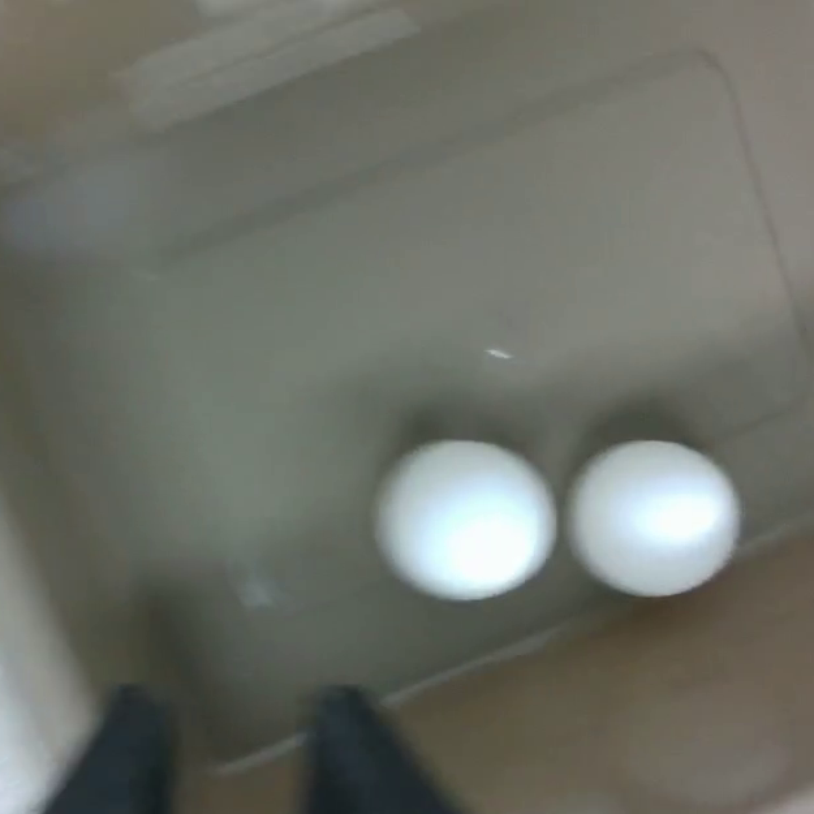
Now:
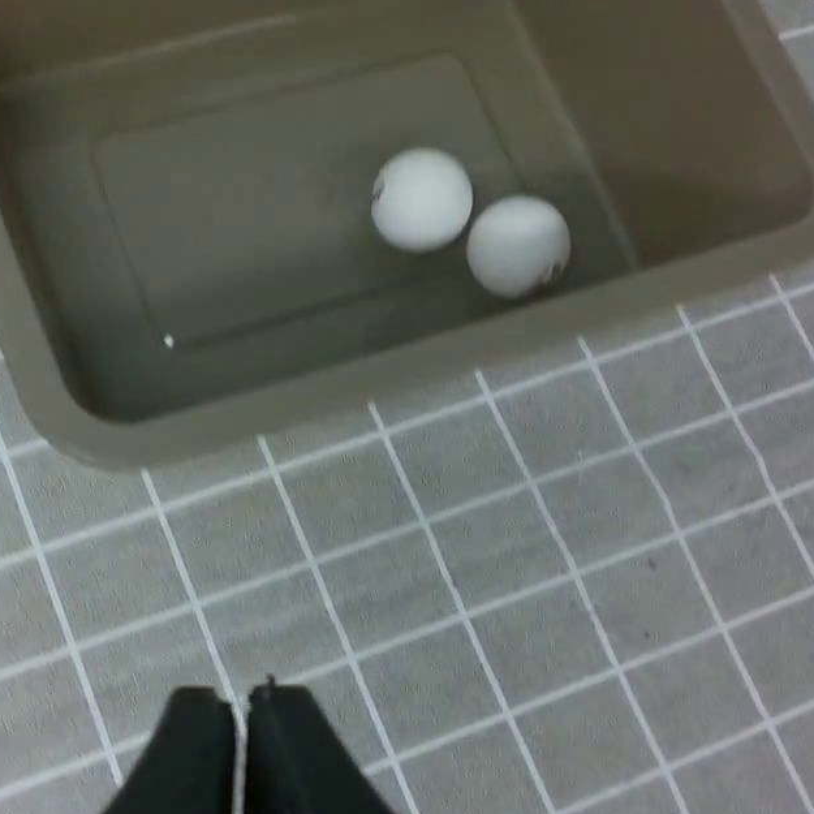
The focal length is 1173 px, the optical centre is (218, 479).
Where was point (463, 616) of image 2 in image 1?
out of view
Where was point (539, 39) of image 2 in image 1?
out of view
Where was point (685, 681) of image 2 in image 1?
out of view
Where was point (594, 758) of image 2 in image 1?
out of view
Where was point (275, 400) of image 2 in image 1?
out of view
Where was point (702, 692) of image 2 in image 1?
out of view
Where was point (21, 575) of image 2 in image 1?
out of view
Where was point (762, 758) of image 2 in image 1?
out of view
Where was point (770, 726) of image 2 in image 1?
out of view
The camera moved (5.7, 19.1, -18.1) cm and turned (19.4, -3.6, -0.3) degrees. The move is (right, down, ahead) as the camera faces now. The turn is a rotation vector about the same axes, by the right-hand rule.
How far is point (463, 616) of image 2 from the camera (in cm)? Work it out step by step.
Same point in image 1: out of view, so can't triangulate
Depth ≈ 45.2 cm
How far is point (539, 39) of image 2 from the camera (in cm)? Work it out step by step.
Same point in image 1: out of view, so can't triangulate
Depth ≈ 52.4 cm
